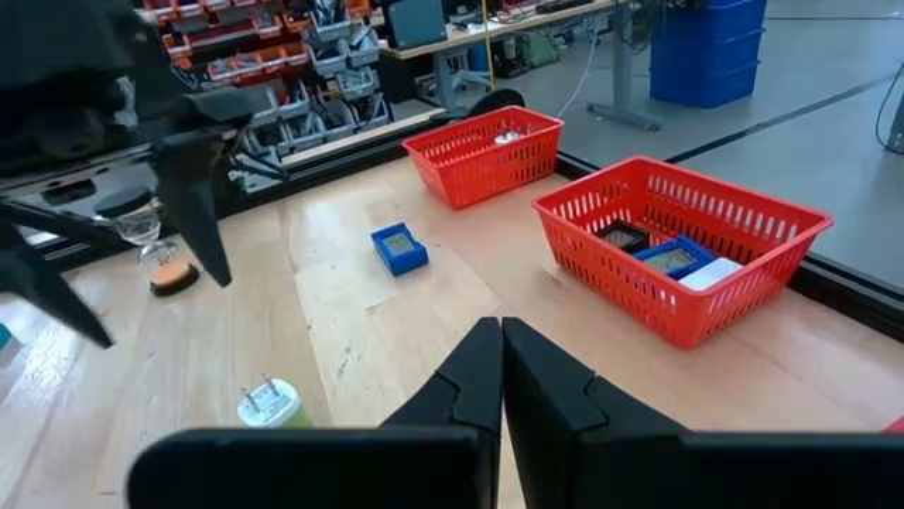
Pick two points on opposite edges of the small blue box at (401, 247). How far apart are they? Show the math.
Physical size ≈ 3.4 cm
Edges: (382, 256), (415, 241)
Apparent size = √((415 - 382)² + (256 - 241)²) = 36 px
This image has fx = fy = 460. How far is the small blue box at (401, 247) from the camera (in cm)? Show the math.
Depth = focal length · physical size / apparent size = 460 · 3.4 / 36 = 43.4 cm
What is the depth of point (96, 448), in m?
0.298
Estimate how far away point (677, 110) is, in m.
2.829
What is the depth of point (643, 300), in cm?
28.2
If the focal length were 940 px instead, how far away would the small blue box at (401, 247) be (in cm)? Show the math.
Depth = focal length · physical size / apparent size = 940 · 3.4 / 36 = 88.8 cm
